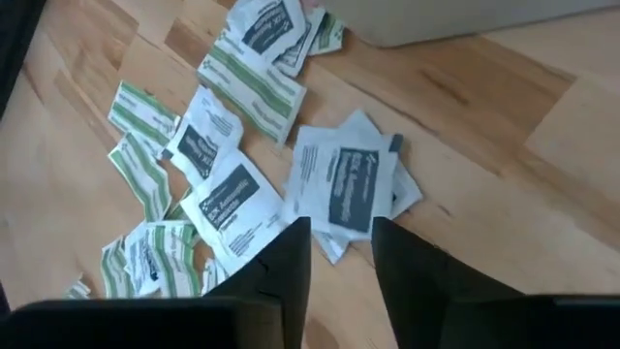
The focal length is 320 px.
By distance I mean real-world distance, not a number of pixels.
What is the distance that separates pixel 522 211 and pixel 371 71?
88 millimetres

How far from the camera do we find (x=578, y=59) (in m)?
0.11

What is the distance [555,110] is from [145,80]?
0.839 ft

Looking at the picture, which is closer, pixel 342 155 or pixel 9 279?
pixel 342 155

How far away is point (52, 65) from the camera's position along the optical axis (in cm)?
31.9

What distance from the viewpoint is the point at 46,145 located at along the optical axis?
1.026 ft

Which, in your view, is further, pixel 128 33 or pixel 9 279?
pixel 9 279

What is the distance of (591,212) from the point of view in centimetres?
10.7

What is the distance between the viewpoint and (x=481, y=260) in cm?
12.2

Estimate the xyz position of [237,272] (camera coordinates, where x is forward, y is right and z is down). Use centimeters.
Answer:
(6.6, -1.6, 2.1)

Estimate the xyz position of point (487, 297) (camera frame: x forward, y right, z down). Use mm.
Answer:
(55, 31, 22)

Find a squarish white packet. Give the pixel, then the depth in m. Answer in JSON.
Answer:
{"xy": [346, 186], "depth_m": 0.149}

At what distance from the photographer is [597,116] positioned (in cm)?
10.8

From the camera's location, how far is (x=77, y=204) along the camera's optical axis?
10.78 inches

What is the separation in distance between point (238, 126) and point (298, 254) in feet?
0.41

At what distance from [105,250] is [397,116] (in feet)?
0.81

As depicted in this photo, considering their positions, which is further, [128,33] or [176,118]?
[128,33]

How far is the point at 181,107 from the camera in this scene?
0.702 feet
